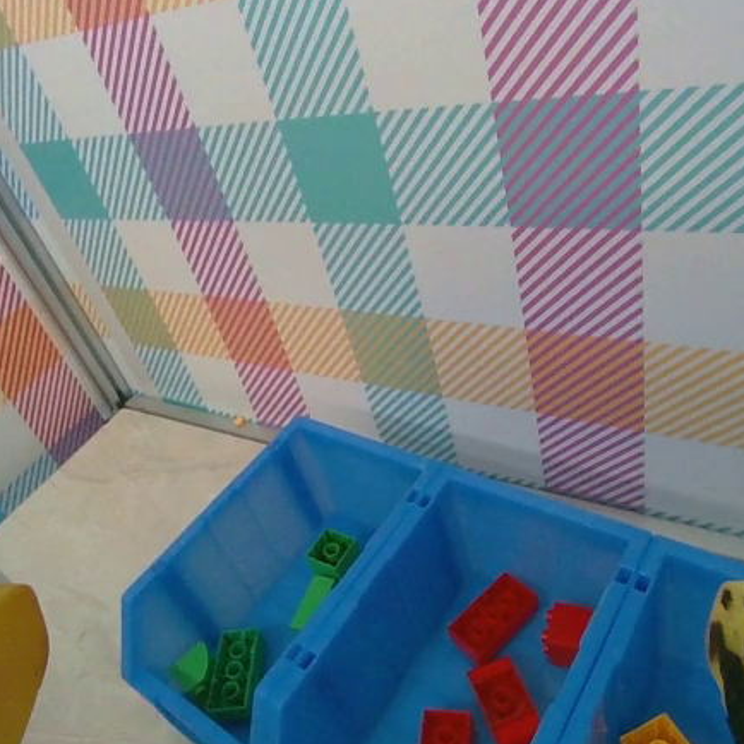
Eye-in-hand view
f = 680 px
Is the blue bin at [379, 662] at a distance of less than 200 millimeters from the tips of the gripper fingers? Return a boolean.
False
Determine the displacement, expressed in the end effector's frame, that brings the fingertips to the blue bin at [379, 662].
7 millimeters right, 319 millimeters down, 260 millimeters forward
